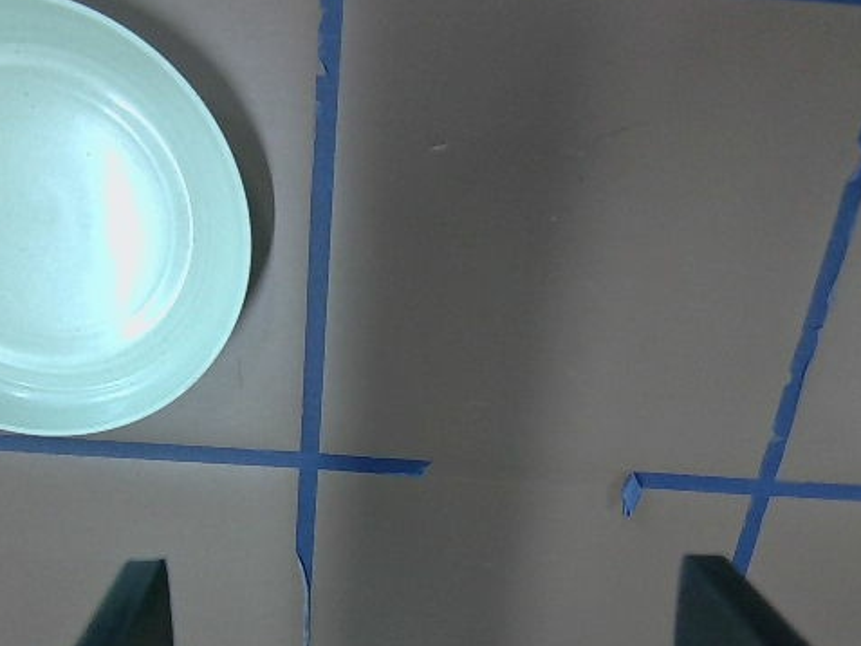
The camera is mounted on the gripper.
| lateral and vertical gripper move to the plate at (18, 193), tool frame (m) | 0.170 left and 0.072 up |
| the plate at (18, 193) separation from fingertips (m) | 0.299 |
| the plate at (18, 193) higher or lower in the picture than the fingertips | higher |
